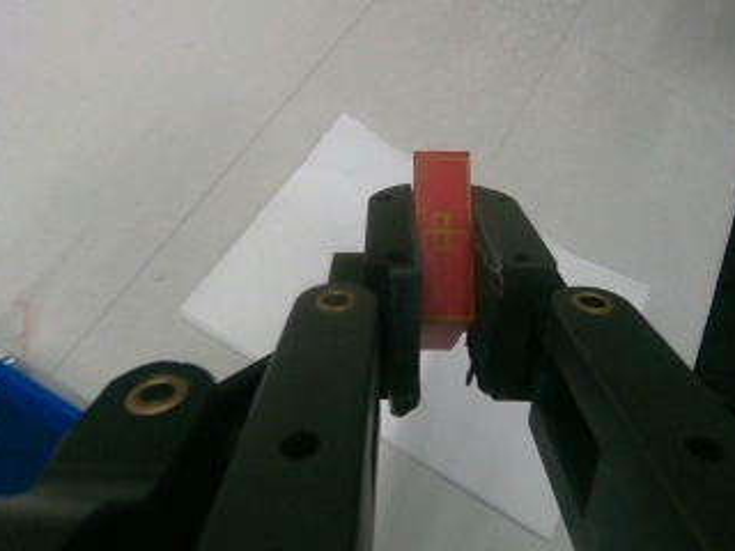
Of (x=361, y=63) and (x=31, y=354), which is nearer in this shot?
(x=31, y=354)

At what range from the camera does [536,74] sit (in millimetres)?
238

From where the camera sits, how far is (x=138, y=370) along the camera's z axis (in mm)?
70

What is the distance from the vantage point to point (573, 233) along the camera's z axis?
8.04 inches

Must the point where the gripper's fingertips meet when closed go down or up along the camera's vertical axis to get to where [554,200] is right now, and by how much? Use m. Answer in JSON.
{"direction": "up", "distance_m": 0.028}

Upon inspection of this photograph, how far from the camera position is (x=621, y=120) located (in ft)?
0.76

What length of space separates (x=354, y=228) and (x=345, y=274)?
106 millimetres

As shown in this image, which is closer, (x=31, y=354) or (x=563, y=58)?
(x=31, y=354)

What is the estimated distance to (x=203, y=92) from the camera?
0.22m

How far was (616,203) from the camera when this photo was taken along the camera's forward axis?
21.2cm

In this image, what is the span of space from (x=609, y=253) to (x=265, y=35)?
184mm

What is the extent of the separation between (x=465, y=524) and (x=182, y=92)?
0.20 metres

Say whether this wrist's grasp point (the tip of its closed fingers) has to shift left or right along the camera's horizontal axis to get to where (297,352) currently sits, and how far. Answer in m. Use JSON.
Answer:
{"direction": "left", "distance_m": 0.022}

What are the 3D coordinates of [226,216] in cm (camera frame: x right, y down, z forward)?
(-5.4, -2.3, 19.8)

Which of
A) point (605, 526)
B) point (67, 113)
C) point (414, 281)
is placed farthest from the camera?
point (67, 113)

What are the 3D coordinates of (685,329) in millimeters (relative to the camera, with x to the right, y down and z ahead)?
(128, 22, 191)

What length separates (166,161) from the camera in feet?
0.67

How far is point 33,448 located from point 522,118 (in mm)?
222

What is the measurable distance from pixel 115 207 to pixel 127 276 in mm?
30

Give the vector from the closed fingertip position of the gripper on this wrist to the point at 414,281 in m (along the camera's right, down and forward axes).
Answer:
(-0.004, 0.006, -0.023)

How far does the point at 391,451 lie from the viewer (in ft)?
0.55

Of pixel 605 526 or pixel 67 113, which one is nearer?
pixel 605 526

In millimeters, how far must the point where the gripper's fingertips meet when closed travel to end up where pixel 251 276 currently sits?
97

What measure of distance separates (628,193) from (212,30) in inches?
8.01

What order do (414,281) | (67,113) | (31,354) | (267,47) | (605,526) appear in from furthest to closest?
(267,47)
(67,113)
(31,354)
(414,281)
(605,526)

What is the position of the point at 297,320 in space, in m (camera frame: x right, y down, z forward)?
(-0.010, 0.007, 0.076)

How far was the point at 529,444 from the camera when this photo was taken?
6.68 inches
